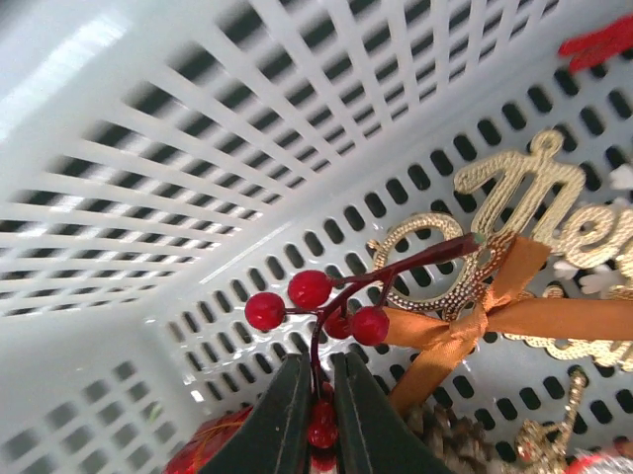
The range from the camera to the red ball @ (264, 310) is 95 millimeters.
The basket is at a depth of 90 millimeters.
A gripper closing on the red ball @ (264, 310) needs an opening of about 10 millimeters.
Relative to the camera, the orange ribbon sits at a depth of 136 millimeters.
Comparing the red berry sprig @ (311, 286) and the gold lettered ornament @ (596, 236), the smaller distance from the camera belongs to the red berry sprig.
